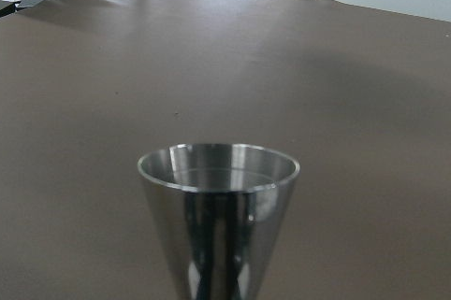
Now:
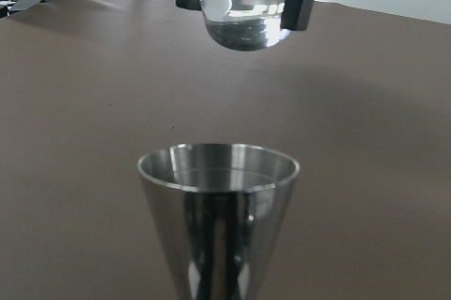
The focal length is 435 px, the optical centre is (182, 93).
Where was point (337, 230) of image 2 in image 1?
[327, 202]
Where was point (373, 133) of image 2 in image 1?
[364, 119]
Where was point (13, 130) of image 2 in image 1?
[27, 115]
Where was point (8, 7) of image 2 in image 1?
[16, 4]
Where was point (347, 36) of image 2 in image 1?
[343, 31]
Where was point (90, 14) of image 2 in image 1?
[95, 10]
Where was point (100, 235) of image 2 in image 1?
[111, 206]
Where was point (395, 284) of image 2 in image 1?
[379, 248]
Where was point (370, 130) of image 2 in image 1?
[361, 116]
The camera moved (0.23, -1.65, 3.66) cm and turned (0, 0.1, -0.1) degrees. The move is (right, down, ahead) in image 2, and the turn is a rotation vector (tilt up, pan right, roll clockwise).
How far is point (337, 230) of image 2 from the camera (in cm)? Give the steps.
Same point in image 1: (327, 202)
Lens distortion: small
With the camera's turn undone = (327, 202) rotated by (0, -0.1, 0.1) degrees = (326, 202)
Parallax in y = 202 - 230 = -28 px
Pixels from centre = 202 - 93 = 109 px
Depth = (focal length * move down - pixels from centre * move ahead) / parallax = (435 * (-1.65) - 109 * 3.66) / (-28) = (-717.75 - 398.94) / (-28) = -1116.69 / (-28) = 39.9 cm
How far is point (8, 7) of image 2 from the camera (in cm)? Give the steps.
Same point in image 1: (16, 4)
Lens distortion: small
With the camera's turn undone = (16, 4) rotated by (0, -0.1, 0.1) degrees = (15, 4)
Parallax in x = 15 - 8 = 7 px, too small to triangulate
Estimated depth ≈ 106.3 cm
